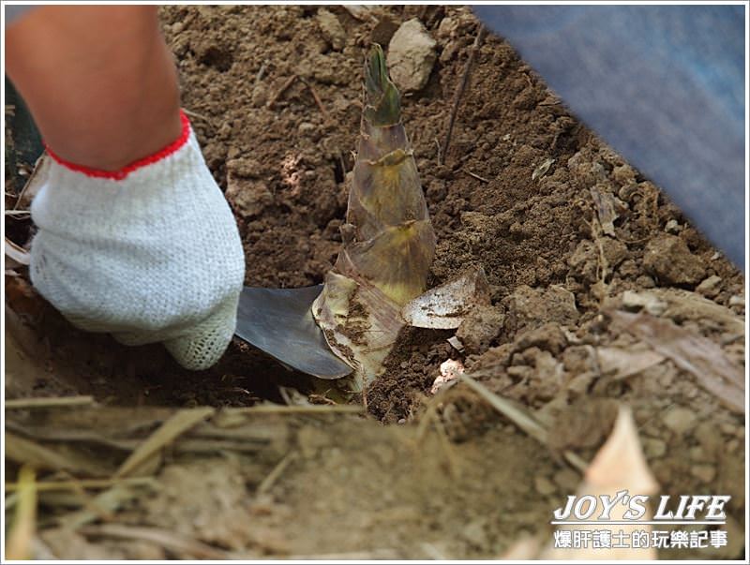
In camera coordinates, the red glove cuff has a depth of 0.593 m.
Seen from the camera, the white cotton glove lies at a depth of 0.609 m.
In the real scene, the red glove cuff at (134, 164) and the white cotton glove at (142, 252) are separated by 0.046 m, point to point.
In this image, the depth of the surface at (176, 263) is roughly 0.619 m.
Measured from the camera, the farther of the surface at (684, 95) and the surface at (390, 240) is the surface at (390, 240).
